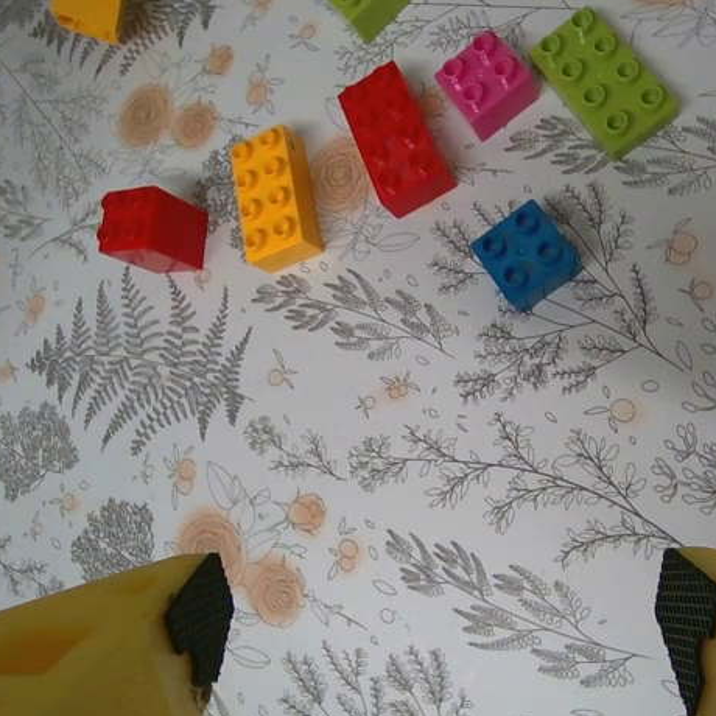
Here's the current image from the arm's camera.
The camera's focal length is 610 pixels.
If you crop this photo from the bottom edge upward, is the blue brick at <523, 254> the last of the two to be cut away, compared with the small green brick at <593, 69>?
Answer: no
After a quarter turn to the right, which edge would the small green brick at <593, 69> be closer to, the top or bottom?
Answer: bottom
